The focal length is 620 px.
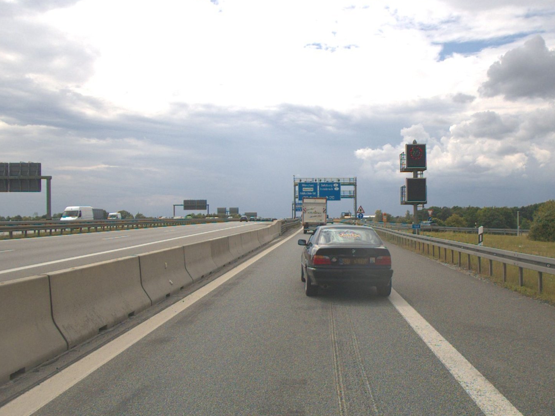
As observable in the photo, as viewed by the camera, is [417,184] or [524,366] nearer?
[524,366]

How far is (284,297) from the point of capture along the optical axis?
12.0 m

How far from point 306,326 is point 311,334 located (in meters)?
0.64

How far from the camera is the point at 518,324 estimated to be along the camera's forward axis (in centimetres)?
880

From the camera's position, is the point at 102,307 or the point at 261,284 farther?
the point at 261,284

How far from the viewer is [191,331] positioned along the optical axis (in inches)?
327

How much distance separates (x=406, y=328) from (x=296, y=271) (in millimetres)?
9049

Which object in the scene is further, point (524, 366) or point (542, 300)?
point (542, 300)

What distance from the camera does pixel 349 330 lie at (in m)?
8.40

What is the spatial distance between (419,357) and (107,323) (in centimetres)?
412

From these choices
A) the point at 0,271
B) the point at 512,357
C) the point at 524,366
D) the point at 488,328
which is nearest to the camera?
the point at 524,366

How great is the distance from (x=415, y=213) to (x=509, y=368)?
37.8 m

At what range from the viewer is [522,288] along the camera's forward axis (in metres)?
13.2

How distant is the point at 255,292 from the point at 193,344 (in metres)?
5.19

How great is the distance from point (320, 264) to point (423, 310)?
1938 mm

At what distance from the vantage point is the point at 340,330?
27.8 feet

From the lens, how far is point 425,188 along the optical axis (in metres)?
42.5

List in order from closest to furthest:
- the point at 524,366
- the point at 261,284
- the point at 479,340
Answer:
the point at 524,366
the point at 479,340
the point at 261,284

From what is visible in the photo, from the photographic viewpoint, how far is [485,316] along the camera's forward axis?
958cm

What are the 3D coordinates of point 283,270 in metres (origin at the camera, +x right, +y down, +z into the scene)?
(0.17, 1.70, 17.71)

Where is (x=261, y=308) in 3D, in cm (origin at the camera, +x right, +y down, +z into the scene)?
(-27, 160, 1044)

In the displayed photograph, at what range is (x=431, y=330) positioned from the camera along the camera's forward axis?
8347 millimetres

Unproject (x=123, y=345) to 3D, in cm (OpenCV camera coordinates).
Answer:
(-181, 154, 744)
